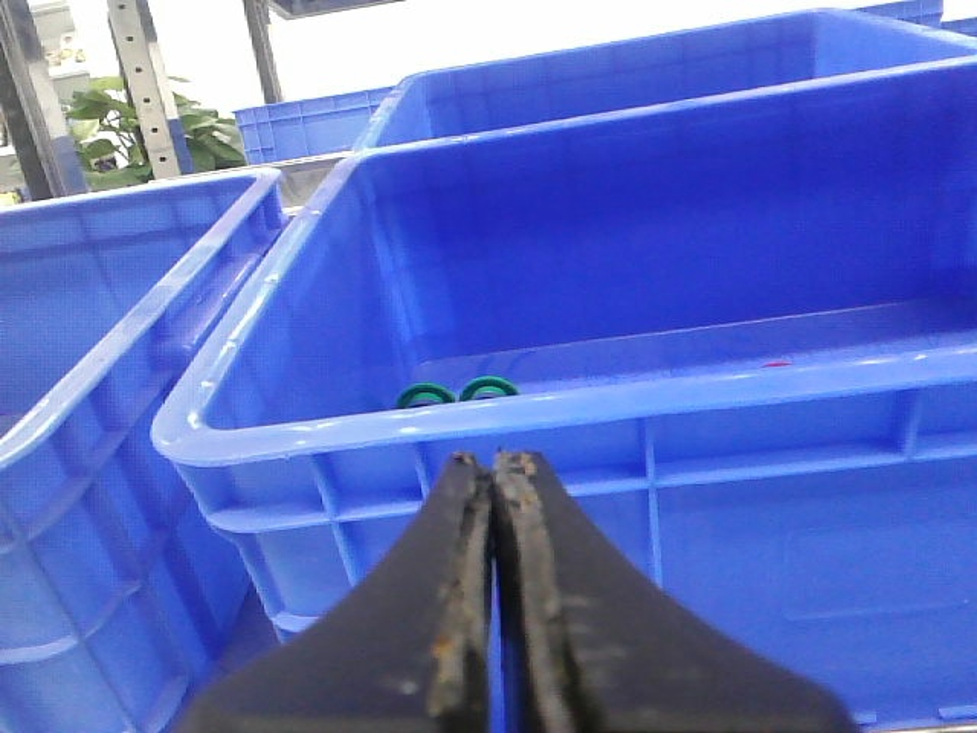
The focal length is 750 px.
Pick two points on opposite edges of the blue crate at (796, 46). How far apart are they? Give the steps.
True size ≈ 42.9 cm
Opposite edges: (379, 109), (935, 30)
Size in the image = √((935 − 379)² + (109 − 30)²) = 562 px
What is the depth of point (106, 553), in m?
0.271
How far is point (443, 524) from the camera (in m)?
0.095
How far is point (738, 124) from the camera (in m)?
0.467
